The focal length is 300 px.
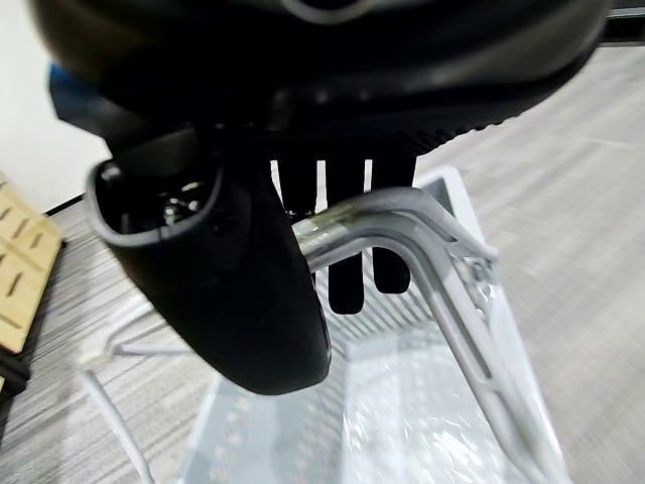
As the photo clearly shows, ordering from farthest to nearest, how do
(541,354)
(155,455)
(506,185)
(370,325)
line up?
1. (506,185)
2. (155,455)
3. (541,354)
4. (370,325)

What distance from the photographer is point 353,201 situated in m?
0.088

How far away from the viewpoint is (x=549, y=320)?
24.97 inches

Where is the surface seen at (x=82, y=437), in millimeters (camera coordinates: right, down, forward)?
(-684, 532, 866)

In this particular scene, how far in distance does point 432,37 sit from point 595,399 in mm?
707

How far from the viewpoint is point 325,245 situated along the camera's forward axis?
8.7 centimetres

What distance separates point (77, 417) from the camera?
92.7 centimetres

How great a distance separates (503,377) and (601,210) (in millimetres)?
983

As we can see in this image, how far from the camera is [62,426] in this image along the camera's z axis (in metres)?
0.923

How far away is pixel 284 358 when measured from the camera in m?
0.079

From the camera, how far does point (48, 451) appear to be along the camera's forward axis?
0.867 m

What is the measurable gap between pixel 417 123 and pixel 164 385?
106.3cm

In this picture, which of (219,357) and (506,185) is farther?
(506,185)

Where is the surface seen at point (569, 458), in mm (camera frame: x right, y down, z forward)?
(390, 325, 471)

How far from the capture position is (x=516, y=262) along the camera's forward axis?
0.771m

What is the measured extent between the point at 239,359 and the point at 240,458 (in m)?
0.276

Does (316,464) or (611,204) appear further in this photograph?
(611,204)

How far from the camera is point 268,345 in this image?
0.074 metres

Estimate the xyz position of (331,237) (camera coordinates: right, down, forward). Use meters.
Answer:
(0.003, -0.004, 0.087)

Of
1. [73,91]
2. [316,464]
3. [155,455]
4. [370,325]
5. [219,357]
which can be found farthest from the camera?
[155,455]

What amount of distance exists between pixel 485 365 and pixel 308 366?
0.059 meters

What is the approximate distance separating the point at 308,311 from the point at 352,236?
0.080 ft

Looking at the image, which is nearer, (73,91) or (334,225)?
(73,91)
